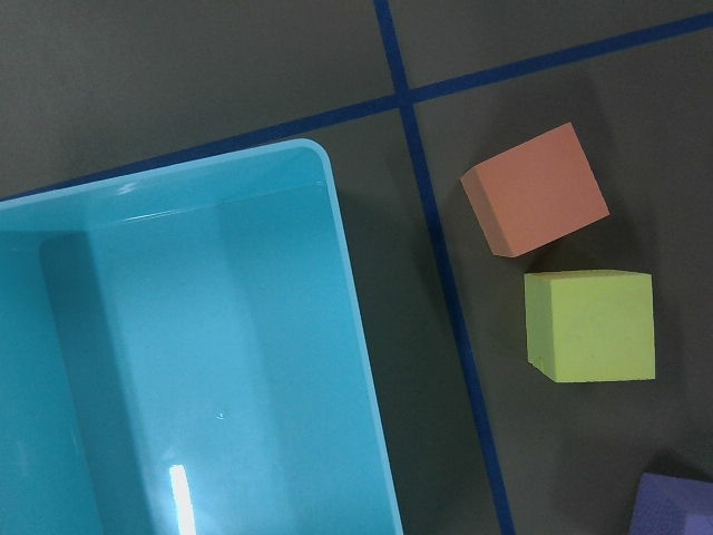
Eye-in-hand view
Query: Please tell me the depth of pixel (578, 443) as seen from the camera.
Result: Somewhere near 0.372 m.
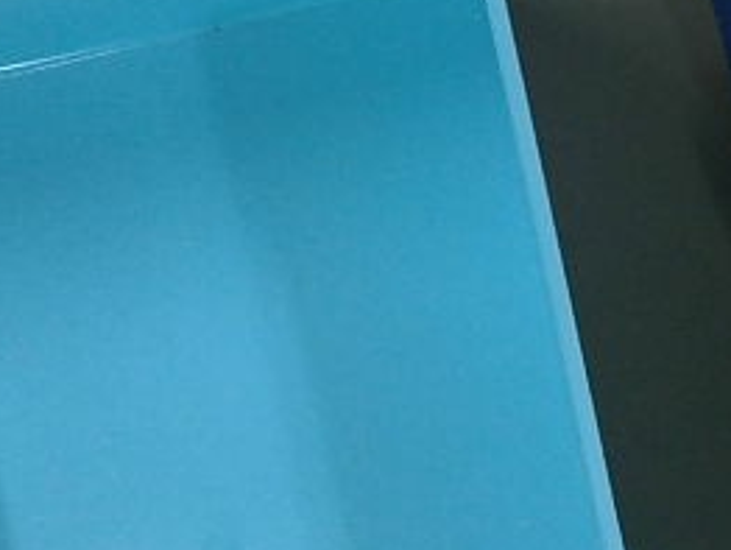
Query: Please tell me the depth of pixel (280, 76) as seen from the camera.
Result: Somewhere near 0.372 m.
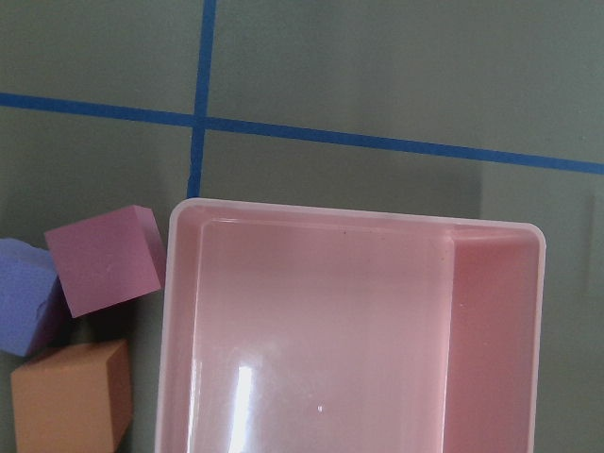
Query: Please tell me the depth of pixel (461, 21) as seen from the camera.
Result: Somewhere near 0.394 m.
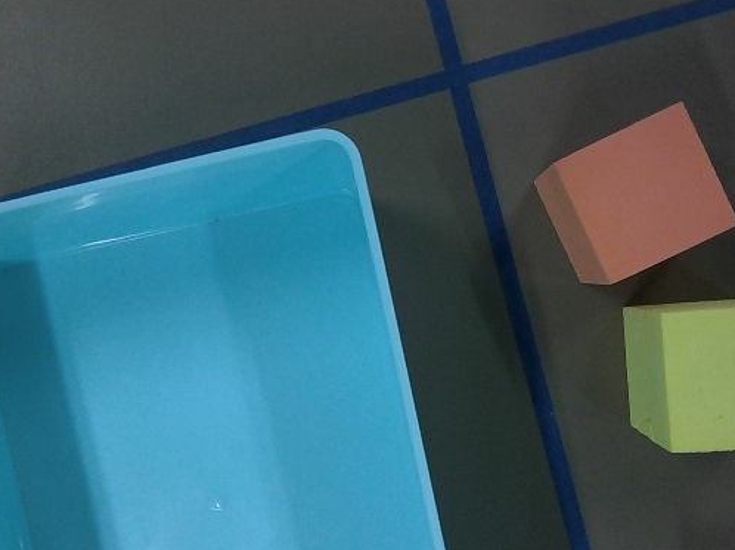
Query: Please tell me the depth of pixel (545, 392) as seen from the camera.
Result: Somewhere near 0.360 m.
